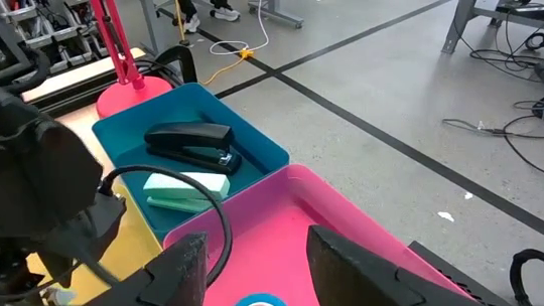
**If someone wants to set a spoon beside the black stapler @ (193, 142) on the same side as the gripper, which side, right or left, in the camera's view should they use?**
right

**At a constant speed, which of the black stapler @ (193, 142) or the blue tape roll @ (260, 303) would the camera reach later if heading straight for it?**
the black stapler

**Zoomed in at the bottom of this image and scrolling up, which of the blue tape roll @ (260, 303) or the black stapler @ (193, 142) comes into view first?**
the blue tape roll

